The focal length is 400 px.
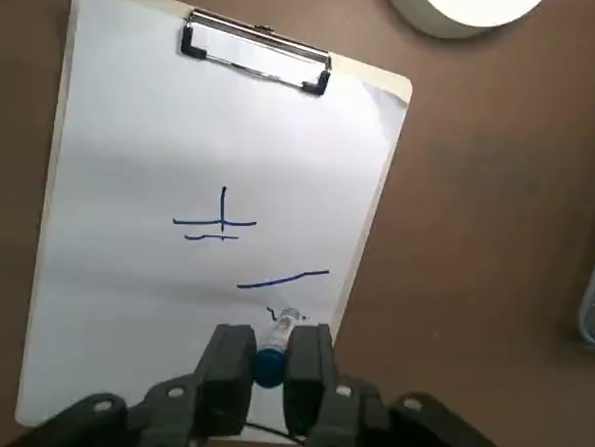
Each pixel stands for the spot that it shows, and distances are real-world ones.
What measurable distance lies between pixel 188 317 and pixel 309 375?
199 millimetres

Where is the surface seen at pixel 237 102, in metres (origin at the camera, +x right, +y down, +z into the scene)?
(-0.039, -0.079, 0.258)

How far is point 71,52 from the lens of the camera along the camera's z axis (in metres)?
0.235

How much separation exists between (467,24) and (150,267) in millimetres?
261

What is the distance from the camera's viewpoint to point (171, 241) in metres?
0.274

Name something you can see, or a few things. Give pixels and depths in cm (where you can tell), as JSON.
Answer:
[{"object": "pen", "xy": [274, 345]}, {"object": "paper", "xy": [152, 136], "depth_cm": 25.4}]

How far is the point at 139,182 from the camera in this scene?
0.853ft

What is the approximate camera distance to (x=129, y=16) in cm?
23.4

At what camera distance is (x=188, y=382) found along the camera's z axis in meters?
0.106

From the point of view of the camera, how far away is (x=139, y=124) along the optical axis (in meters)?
0.251

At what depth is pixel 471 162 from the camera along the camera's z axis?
0.997 ft

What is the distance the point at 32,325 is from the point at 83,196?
3.93 inches

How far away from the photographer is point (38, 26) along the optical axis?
0.230m

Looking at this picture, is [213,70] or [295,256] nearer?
[213,70]

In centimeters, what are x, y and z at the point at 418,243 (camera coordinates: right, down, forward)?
(9.6, 1.6, 31.3)

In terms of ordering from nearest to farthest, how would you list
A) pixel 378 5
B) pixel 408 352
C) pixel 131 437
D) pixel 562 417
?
pixel 131 437 → pixel 378 5 → pixel 408 352 → pixel 562 417

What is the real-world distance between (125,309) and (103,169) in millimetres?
100

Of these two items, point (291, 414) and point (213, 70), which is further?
point (213, 70)
